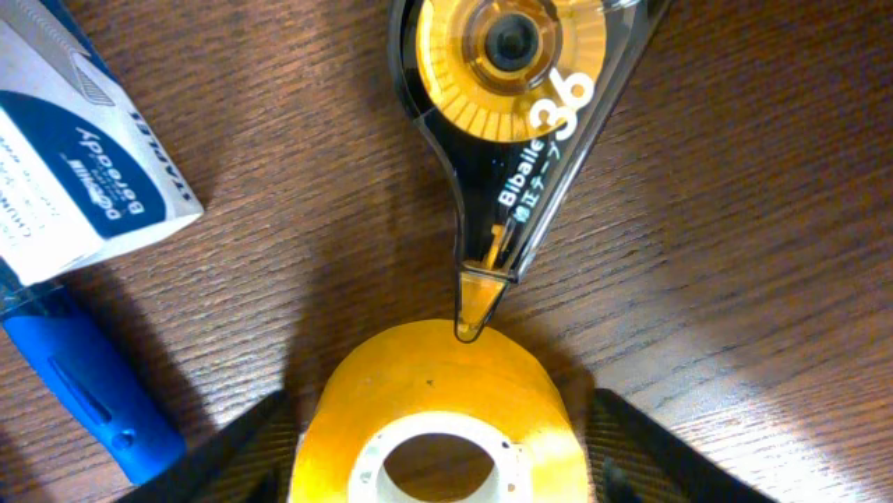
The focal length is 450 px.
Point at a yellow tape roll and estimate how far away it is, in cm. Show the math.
Pixel: (416, 384)
Opposite edges: (317, 411), (565, 411)
Span in the image = 565 - 317 = 248 px
Actual span ≈ 4.5 cm
Depth = focal length × actual span / span in the image = 450 × 4.5 / 248 = 8.2 cm
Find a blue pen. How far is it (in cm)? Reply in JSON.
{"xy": [73, 356], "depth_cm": 8.4}
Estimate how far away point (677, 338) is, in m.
0.095
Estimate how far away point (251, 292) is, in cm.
9.2
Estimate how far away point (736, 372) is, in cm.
9.7
